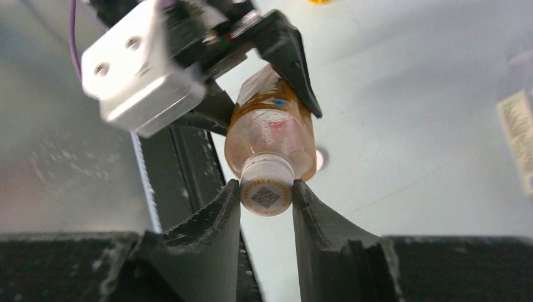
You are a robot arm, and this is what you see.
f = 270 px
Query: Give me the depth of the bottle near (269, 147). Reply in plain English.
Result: The camera sees the bottle near (269, 147) at a depth of 16.3cm.
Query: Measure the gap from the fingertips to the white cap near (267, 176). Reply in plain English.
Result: The white cap near (267, 176) sits 1.3cm from the gripper's fingertips.
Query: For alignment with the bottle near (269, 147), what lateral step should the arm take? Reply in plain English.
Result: The left-right offset of the bottle near (269, 147) with respect to the end effector is 0.1cm to the right.
